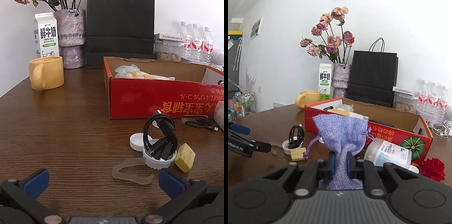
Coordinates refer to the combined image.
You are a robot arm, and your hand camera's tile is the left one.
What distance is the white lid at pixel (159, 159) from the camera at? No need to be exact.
~7 inches
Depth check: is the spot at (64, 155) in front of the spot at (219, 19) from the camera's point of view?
yes
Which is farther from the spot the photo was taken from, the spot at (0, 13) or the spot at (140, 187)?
the spot at (0, 13)
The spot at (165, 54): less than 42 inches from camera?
yes
